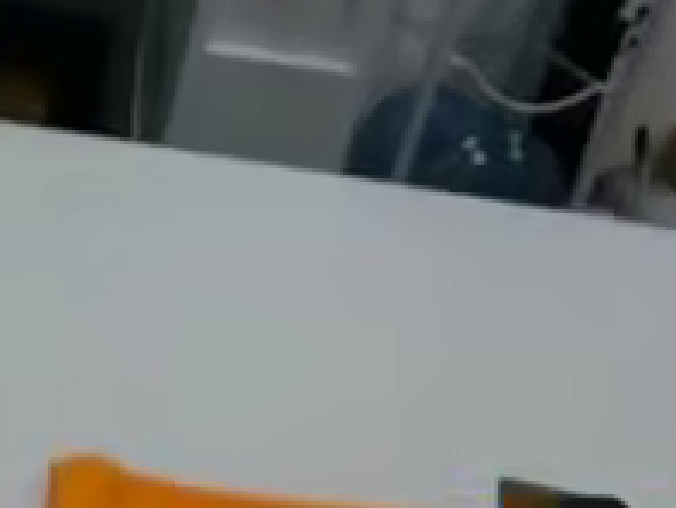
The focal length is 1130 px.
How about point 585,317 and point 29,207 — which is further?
point 585,317

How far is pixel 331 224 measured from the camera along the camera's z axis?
0.55m

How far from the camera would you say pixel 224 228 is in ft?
1.70

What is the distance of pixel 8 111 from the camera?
184.8cm

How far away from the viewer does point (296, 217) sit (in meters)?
0.55

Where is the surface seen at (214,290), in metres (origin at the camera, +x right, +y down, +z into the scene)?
(-0.054, 0.015, 0.474)

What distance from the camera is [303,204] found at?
22.13 inches

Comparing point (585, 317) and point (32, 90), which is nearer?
point (585, 317)

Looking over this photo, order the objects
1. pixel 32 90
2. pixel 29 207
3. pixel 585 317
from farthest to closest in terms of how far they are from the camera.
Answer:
pixel 32 90
pixel 585 317
pixel 29 207

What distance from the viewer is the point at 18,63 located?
191.9 centimetres

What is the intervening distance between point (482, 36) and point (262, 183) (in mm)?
1659

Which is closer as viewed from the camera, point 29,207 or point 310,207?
point 29,207

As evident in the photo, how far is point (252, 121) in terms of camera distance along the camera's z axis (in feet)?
5.62

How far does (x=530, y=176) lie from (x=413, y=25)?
323 millimetres

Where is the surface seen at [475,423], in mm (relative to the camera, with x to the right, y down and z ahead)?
(51, 65, 449)

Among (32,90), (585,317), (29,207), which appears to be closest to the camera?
(29,207)

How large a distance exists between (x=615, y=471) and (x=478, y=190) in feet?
4.69

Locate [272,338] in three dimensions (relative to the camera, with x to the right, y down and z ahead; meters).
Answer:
(-0.028, 0.034, 0.457)

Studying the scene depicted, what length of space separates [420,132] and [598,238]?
1.22 meters

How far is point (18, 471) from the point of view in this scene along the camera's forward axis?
35.0 cm

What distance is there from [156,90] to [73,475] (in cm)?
143.4

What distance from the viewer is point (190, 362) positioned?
1.400 ft

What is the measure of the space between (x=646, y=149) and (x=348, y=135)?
666 mm
